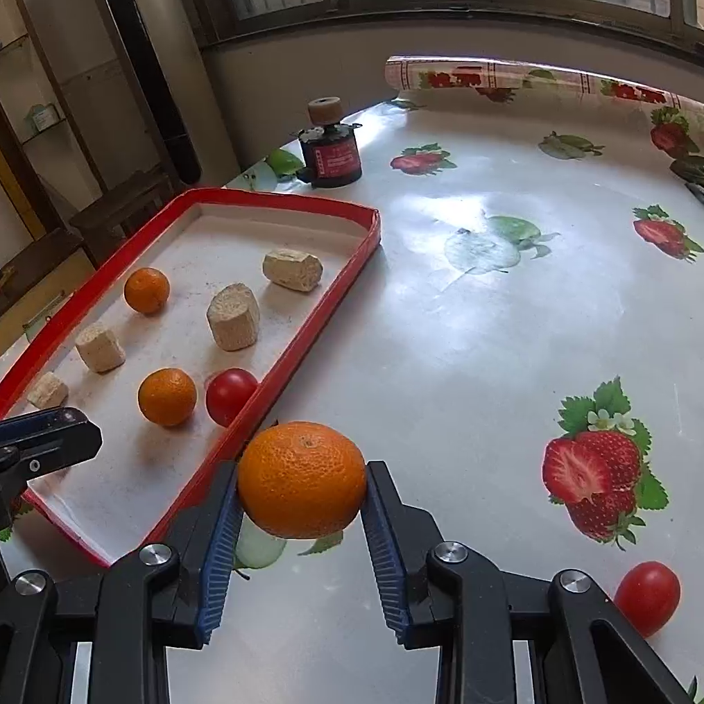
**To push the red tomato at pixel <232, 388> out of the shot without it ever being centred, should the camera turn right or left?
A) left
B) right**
B

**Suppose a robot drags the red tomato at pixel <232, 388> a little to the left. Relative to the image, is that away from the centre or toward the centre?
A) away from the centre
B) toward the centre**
A

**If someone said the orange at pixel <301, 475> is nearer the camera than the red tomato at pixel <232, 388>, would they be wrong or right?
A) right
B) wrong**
A

